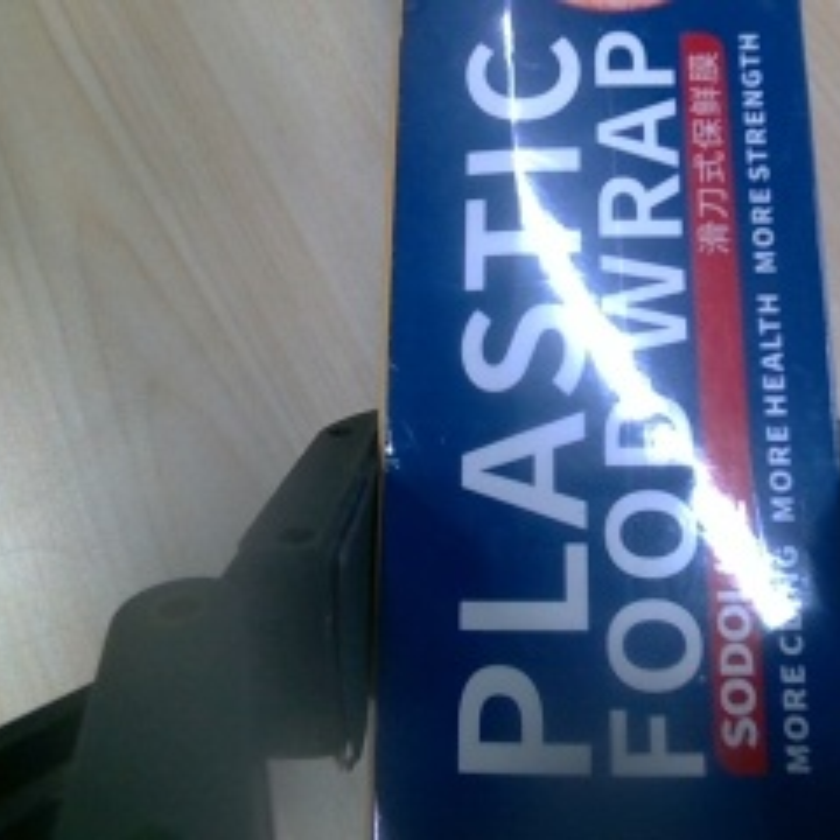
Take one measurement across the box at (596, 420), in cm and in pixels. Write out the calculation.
Actual size ≈ 4.2 cm
Opposite edges: (386, 420), (834, 420)
Apparent size = 834 - 386 = 448 px
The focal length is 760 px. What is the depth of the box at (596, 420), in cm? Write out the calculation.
Depth = focal length × actual size / apparent size = 760 × 4.2 / 448 = 7.1 cm
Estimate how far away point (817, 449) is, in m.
0.070
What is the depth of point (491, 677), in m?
0.068
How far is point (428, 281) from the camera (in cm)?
7.6
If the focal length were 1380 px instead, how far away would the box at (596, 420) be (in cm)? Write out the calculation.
Depth = focal length × actual size / apparent size = 1380 × 4.2 / 448 = 12.9 cm
